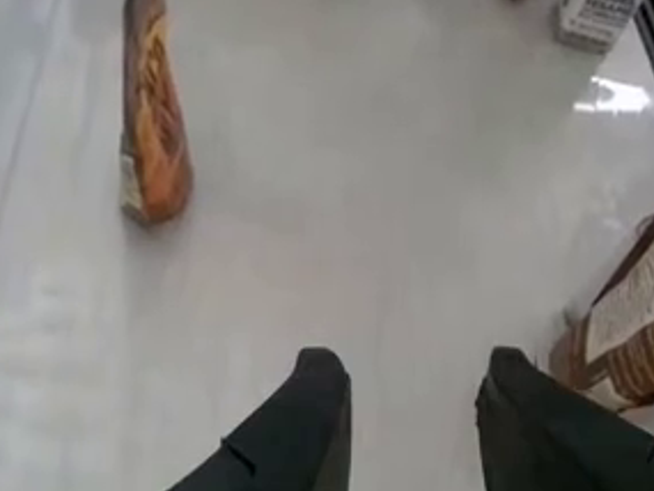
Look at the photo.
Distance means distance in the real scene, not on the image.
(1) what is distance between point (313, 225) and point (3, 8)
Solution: about 22.1 cm
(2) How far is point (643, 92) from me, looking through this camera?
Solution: about 51.5 cm
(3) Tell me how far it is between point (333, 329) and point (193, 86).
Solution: about 16.8 cm
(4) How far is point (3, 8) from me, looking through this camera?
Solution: about 42.8 cm
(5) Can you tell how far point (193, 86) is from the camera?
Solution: about 42.5 cm
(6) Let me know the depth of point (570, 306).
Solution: about 38.6 cm
